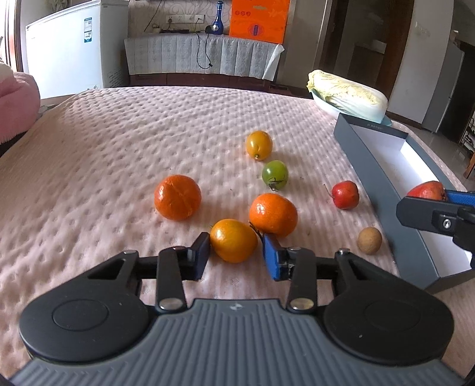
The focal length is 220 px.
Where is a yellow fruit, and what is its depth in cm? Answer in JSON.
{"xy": [259, 145], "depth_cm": 25.3}
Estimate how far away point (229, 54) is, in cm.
144.3
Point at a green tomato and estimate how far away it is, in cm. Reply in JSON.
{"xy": [275, 178], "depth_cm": 21.9}
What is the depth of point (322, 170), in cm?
26.8
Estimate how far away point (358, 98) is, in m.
0.39
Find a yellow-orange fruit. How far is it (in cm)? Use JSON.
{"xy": [234, 240], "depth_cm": 15.0}
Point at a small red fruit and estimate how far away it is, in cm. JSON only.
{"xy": [345, 194], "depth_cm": 20.5}
